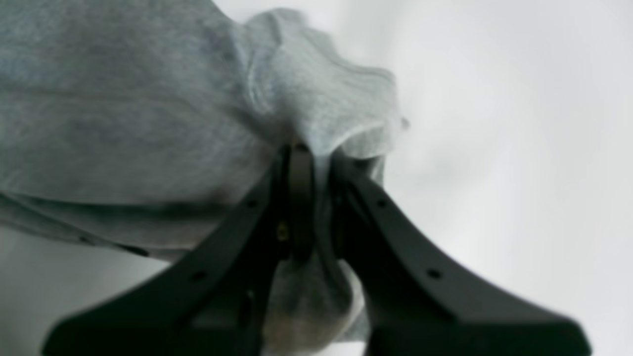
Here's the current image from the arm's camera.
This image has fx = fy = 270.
From the viewpoint of this photo, the spot at pixel (77, 72) is 13.4 centimetres away.
Seen from the camera, of the spot at pixel (59, 55) and the spot at pixel (12, 306) the further one is the spot at pixel (12, 306).
When the spot at pixel (161, 151) and the spot at pixel (76, 263) are compared by distance to the camera, the closer is the spot at pixel (161, 151).
The spot at pixel (12, 306) and the spot at pixel (323, 151) sit about 21.7 centimetres from each other.
Between the spot at pixel (323, 151) and the spot at pixel (256, 75), the more distant from the lens is the spot at pixel (256, 75).
